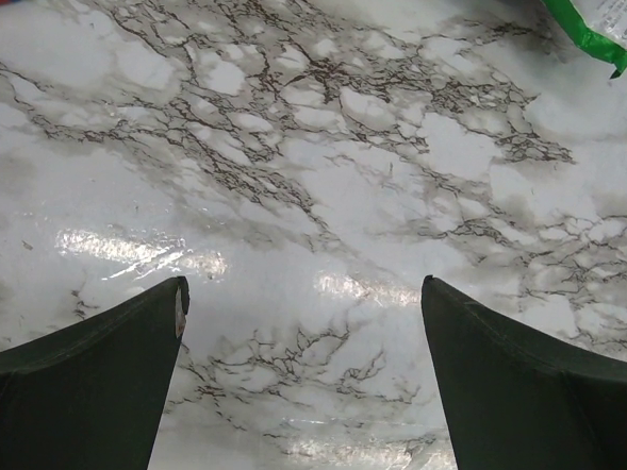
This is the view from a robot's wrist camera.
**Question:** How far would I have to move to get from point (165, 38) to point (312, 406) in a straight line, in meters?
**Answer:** About 0.228 m.

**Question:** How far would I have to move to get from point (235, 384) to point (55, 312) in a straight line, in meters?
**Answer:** About 0.098 m.

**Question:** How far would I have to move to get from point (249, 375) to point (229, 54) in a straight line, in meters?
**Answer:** About 0.188 m.

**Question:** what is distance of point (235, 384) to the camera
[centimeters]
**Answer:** Looks like 22.4 cm.

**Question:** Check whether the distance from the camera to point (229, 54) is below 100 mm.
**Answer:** nope

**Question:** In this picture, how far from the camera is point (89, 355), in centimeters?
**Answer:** The camera is 8.8 cm from point (89, 355).

